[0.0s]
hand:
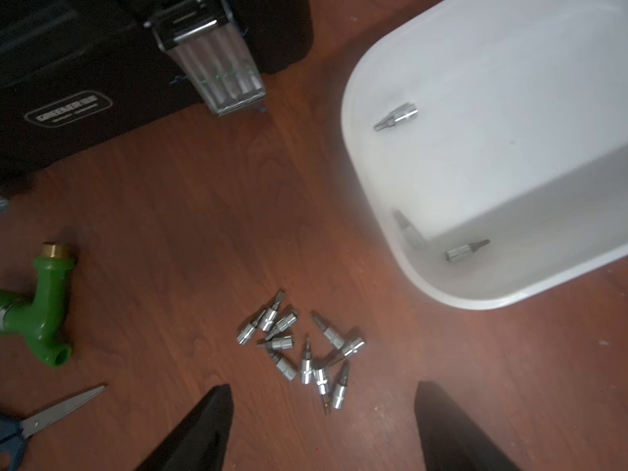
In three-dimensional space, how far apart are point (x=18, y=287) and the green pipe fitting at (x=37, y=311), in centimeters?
6.2 cm
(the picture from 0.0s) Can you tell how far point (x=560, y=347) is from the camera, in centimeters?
19.4 cm
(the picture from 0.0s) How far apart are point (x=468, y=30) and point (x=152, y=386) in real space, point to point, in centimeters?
40.0 cm
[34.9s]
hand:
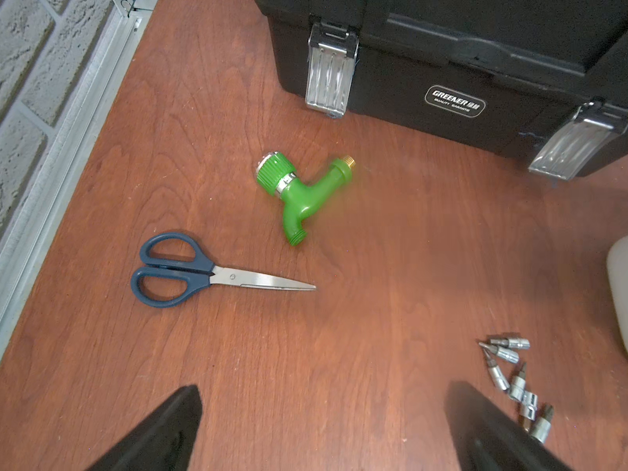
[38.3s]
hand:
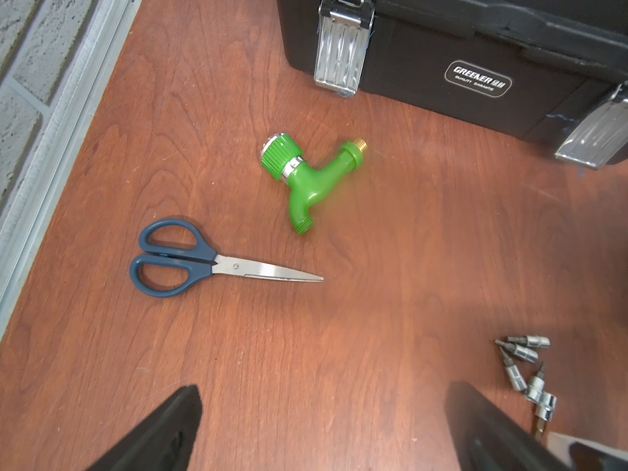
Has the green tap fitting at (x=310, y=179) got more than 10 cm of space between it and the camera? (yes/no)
yes
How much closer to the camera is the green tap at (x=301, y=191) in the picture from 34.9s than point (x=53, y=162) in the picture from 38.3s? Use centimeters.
4.8 cm
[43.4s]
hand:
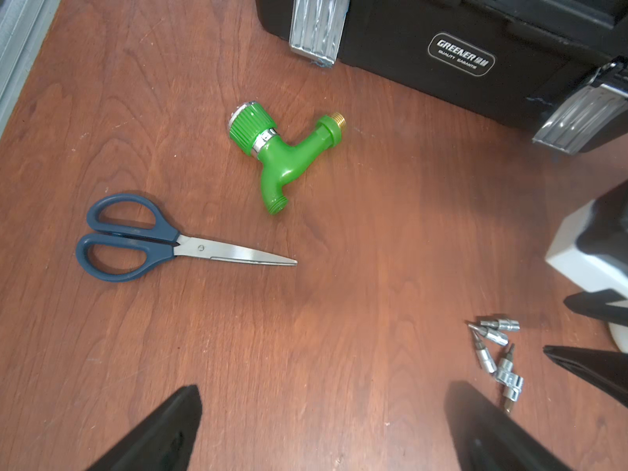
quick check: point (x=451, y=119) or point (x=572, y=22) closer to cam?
point (x=572, y=22)
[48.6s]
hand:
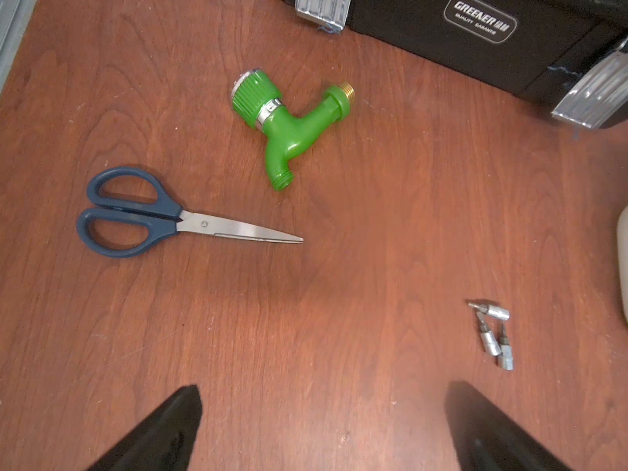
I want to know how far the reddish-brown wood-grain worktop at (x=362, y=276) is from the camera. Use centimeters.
22.3 cm
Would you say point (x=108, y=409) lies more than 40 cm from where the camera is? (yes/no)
no
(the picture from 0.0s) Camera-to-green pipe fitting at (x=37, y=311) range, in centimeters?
25.3 cm
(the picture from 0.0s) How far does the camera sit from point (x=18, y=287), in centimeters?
28.6 cm
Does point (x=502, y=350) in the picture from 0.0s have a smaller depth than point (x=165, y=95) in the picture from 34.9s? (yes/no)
yes
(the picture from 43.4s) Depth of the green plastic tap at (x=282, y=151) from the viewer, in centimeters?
22.8 cm
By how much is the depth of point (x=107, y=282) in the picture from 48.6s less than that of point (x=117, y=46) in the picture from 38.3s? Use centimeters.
13.6 cm
